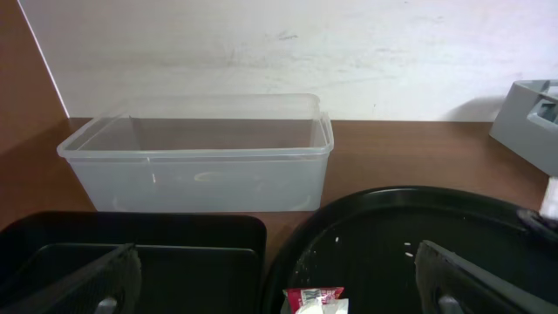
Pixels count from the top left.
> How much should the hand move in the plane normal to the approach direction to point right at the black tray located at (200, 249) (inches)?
3.4 in left; 6.0 in down
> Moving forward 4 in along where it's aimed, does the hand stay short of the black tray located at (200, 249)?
Yes
